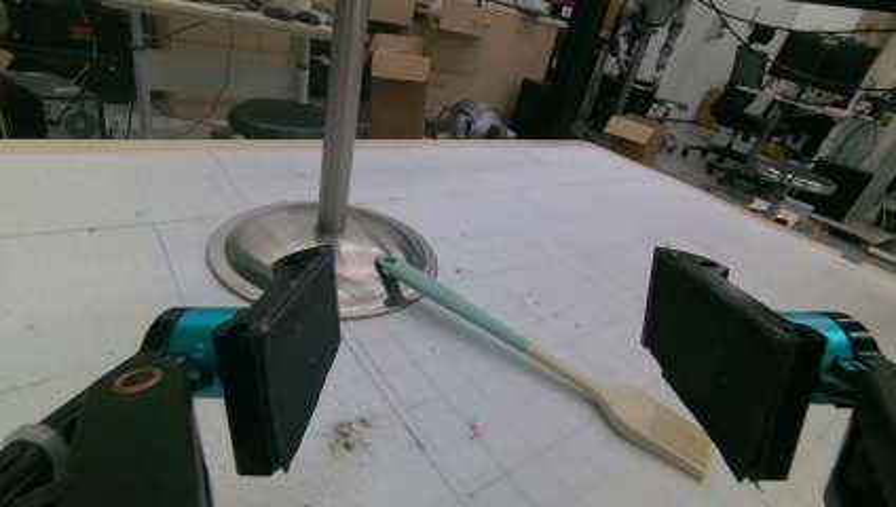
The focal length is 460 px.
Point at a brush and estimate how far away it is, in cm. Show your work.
Pixel: (550, 366)
Endpoints: (379, 258), (707, 459)
Size in the image = sqrt((707 - 379)**2 + (459 - 258)**2) = 385 px
Physical size ~ 20.4 cm
Depth = focal length * physical size / size in the image = 460 * 20.4 / 385 = 24.4 cm
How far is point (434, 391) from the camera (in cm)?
22.5
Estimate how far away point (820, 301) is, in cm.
41.5
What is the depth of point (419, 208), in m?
0.412
